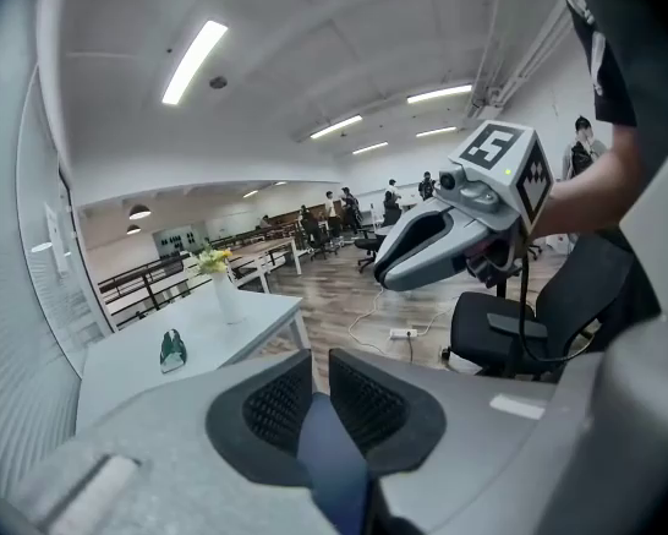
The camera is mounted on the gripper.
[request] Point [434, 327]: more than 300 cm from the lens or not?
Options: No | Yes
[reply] No
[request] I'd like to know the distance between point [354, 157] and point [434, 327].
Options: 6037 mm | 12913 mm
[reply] 6037 mm
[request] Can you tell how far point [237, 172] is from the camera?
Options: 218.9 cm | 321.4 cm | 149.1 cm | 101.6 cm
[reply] 321.4 cm
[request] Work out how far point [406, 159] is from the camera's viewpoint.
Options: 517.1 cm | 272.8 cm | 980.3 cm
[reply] 517.1 cm
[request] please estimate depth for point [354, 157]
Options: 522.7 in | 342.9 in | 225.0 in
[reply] 225.0 in
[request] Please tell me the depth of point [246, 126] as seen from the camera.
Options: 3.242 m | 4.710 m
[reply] 3.242 m
